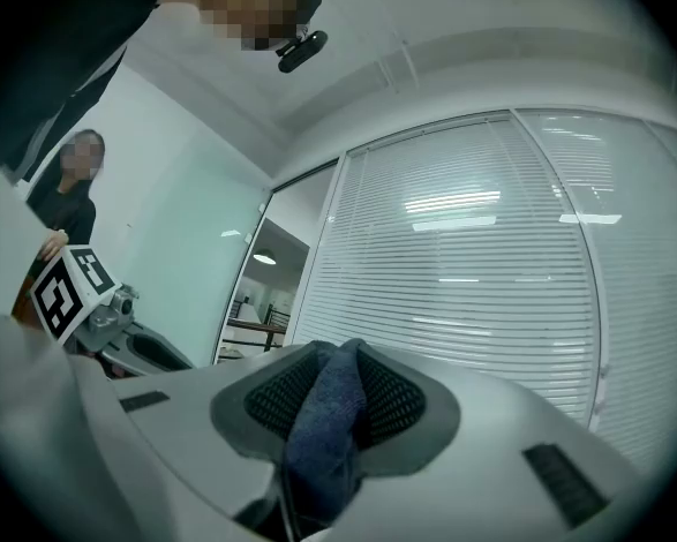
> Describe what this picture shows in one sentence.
A wide-angle view of an indoor room shows a grey gripper with a dark blue fabric item between its jaws, glass panels with blinds, and people on the left.
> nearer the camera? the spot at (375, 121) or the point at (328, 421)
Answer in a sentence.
The point at (328, 421) is the nearer one.
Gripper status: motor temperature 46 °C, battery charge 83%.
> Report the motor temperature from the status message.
The motor temperature is 46 °C.
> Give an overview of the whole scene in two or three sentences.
The fisheye view shows a white-walled room with large glass panels covered by horizontal blinds and an opening leading to another area with a hanging lamp. A grey device fills the foreground with a dark blue fabric item in its black textured jaws. On the left, a person in dark clothing stands by another device carrying black-and-white square markers, and part of another person is visible at the top.
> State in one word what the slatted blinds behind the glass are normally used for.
Privacy
